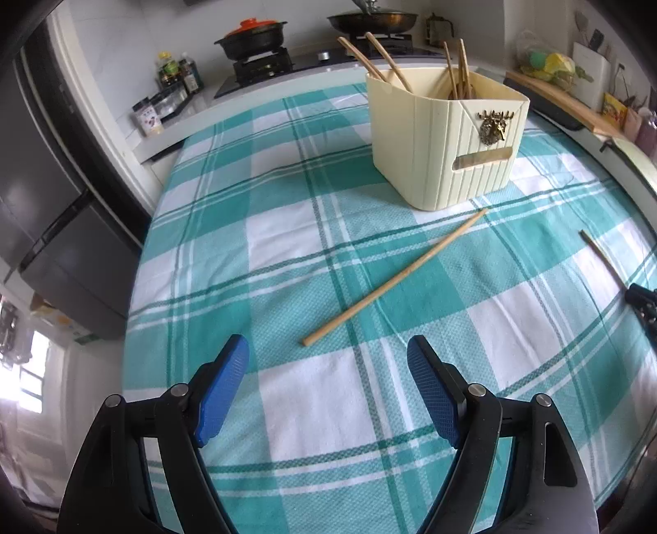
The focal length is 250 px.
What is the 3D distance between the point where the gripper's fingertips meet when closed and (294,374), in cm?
7.3

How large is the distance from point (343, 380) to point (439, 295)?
0.104 meters

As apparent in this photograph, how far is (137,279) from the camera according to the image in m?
0.275

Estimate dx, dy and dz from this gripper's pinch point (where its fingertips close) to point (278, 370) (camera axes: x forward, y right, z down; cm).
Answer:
(5.7, -3.8, 4.3)

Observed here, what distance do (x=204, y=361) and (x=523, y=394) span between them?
0.892 ft

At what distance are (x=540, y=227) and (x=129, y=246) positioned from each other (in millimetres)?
1005

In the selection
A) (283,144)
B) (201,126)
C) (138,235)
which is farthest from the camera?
(138,235)

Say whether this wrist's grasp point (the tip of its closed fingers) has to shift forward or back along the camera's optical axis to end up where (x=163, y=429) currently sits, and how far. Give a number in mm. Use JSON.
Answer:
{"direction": "back", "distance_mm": 80}

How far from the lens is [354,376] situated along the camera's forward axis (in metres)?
0.176

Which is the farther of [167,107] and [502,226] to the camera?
[167,107]

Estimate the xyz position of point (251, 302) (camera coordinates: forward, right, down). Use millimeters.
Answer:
(226, -69, 28)

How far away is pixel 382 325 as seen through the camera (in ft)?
0.639

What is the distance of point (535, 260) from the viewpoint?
0.643 feet

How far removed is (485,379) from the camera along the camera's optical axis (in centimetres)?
15.3

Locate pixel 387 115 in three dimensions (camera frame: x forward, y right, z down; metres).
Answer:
(0.214, 0.060, -0.156)

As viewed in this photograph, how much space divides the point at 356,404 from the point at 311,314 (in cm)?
8.4

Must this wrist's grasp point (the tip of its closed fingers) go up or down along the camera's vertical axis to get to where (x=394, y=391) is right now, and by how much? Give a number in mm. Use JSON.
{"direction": "down", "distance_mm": 51}

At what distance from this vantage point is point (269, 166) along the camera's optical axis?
0.352m

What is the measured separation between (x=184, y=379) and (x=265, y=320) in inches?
3.90

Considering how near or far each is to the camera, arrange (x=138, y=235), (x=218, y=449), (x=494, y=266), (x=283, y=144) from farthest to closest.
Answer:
(x=138, y=235) → (x=283, y=144) → (x=494, y=266) → (x=218, y=449)

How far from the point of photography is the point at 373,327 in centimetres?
19.4

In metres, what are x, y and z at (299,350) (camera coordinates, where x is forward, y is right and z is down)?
(0.194, -0.021, 0.062)

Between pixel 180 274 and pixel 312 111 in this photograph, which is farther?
pixel 312 111

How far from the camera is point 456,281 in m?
0.203

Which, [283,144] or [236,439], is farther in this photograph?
[283,144]

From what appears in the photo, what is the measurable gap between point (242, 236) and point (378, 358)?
197mm

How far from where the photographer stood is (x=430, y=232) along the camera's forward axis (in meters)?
0.236
